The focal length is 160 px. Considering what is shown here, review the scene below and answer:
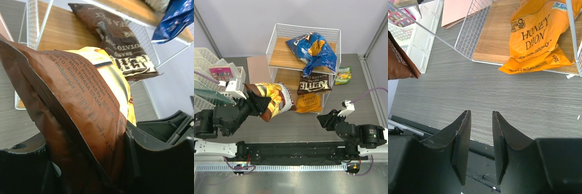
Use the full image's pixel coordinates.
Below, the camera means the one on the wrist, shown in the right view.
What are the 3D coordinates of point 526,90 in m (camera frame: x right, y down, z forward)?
(0.096, -0.015, 0.367)

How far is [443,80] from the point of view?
54.5 cm

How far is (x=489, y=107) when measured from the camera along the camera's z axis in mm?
414

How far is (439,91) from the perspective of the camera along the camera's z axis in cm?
54.5

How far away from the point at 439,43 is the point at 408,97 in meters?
0.26

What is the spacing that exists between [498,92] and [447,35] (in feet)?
1.10

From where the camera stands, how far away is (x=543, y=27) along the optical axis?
0.28 meters

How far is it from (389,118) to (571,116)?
73.4cm

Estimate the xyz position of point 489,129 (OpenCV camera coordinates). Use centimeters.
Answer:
(1.1, 8.2, 39.9)

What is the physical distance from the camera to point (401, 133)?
537 millimetres

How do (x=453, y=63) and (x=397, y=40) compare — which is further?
(x=397, y=40)

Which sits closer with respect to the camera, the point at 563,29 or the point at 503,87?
the point at 563,29

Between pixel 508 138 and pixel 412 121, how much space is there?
0.59 meters

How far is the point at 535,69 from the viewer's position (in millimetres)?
285

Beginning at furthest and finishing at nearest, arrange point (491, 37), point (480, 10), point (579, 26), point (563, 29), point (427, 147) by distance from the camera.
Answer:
point (480, 10), point (491, 37), point (579, 26), point (563, 29), point (427, 147)

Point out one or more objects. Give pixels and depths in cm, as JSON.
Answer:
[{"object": "orange bag", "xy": [535, 38], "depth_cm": 30.2}]

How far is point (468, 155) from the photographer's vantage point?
1.366ft

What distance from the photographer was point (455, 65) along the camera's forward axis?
0.53 meters
